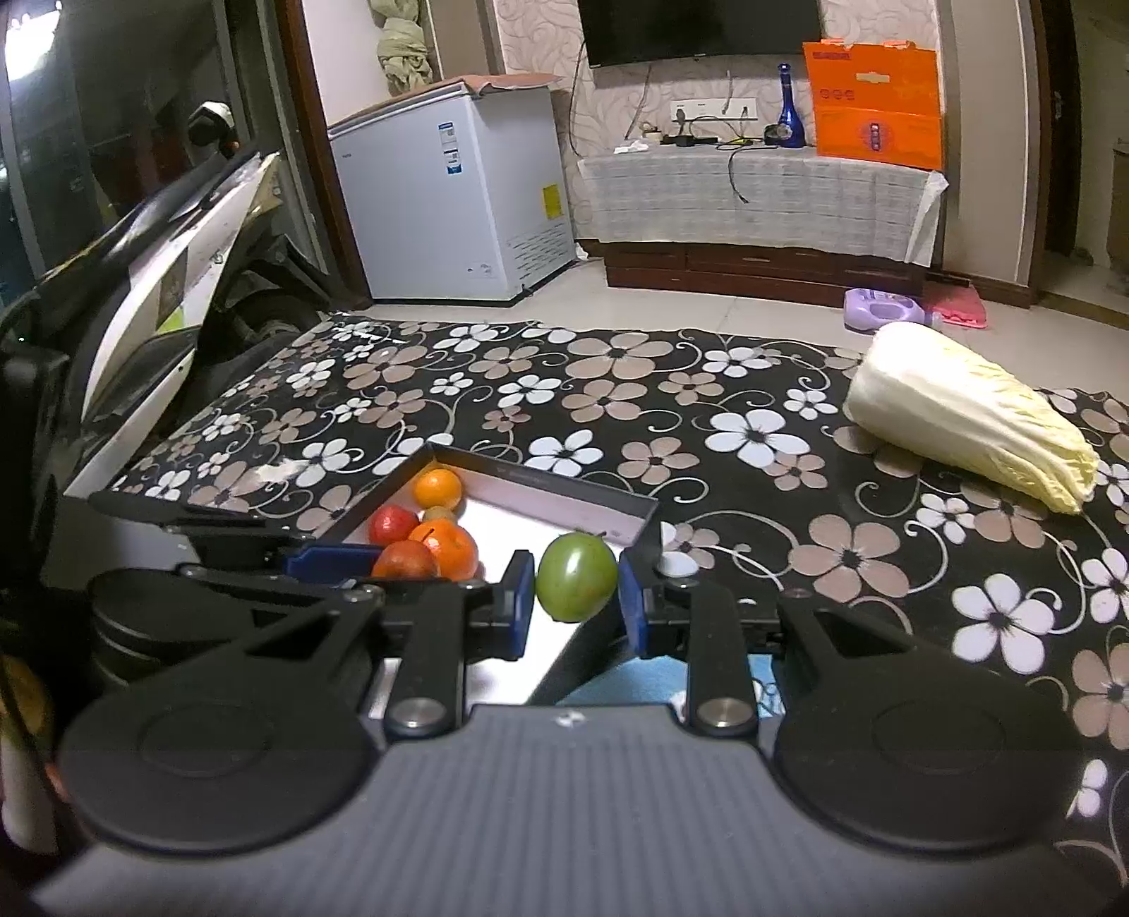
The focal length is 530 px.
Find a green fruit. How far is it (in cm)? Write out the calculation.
Pixel: (578, 574)
Endpoints: (544, 607), (606, 546)
Size in the image = sqrt((606 - 544)**2 + (607 - 546)**2) = 87 px
Actual size ~ 2.4 cm
Distance = focal length * actual size / size in the image = 530 * 2.4 / 87 = 14.6 cm
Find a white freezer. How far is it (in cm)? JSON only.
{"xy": [452, 183], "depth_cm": 171.1}
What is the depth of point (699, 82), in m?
1.645
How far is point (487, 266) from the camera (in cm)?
187.5
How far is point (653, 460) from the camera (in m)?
0.369
